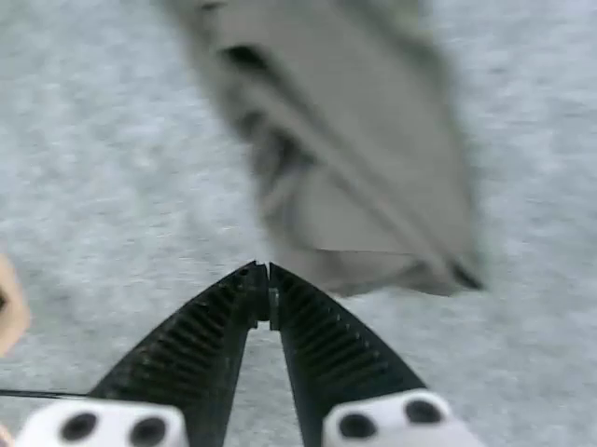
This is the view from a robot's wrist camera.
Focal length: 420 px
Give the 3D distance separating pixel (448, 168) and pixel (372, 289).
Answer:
7.0 centimeters
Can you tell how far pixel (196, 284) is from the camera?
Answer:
21.9 centimeters
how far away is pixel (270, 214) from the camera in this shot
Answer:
19.6 centimeters
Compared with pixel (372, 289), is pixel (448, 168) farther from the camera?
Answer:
no
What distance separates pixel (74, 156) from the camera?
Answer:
19.0 centimeters
